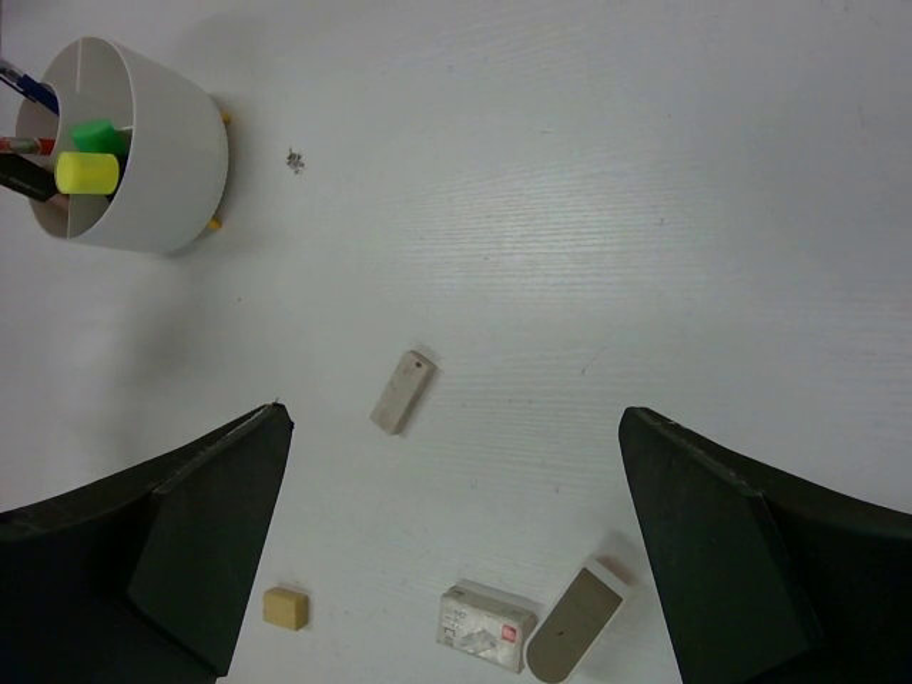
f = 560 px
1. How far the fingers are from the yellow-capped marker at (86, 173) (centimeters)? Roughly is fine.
33 centimeters away.
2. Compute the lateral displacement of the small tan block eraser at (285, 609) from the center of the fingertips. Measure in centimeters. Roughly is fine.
Probably 12 centimeters left.
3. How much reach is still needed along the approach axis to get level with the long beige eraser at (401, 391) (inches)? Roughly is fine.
Close to 5 inches.
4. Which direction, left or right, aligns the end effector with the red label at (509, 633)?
I'm going with right.
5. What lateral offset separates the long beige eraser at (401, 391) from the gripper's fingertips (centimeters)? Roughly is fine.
Close to 3 centimeters left.
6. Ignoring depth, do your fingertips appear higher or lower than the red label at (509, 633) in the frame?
In the frame, the fingertips appear higher than the red label at (509, 633).
